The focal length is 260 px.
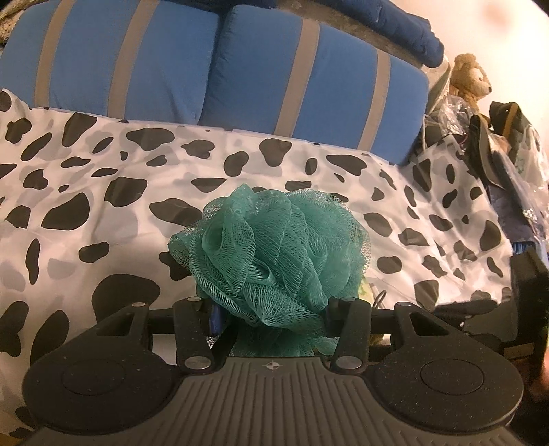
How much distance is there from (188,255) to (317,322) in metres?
0.067

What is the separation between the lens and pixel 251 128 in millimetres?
557

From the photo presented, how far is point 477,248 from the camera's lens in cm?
48.1

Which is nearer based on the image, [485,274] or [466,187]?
[485,274]

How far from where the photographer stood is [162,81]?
43.9cm

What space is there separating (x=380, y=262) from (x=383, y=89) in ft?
1.480

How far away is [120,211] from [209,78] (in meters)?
0.367

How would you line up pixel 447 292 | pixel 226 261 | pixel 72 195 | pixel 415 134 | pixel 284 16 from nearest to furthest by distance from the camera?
pixel 226 261, pixel 72 195, pixel 447 292, pixel 284 16, pixel 415 134

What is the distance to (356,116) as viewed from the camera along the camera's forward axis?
0.569m

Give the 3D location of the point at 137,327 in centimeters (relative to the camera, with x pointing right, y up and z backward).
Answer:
(-4.5, -3.3, -7.2)

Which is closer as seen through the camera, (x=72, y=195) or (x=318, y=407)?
(x=318, y=407)

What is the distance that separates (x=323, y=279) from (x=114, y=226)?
0.986 ft

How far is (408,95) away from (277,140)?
0.397 m

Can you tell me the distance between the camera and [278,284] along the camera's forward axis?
4.13 inches

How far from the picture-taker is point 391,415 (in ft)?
0.134

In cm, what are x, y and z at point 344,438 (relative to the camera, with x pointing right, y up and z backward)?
(1.5, -4.2, -3.7)

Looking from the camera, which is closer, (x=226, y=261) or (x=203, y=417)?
(x=203, y=417)

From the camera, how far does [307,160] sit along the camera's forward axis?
565mm

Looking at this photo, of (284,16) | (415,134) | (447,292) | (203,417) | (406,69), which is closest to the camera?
(203,417)

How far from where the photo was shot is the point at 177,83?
45.6 centimetres

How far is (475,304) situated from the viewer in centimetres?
21.0

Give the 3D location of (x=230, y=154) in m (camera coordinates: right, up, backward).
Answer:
(-0.084, 0.152, -0.504)

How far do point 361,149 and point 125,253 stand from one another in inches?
23.38
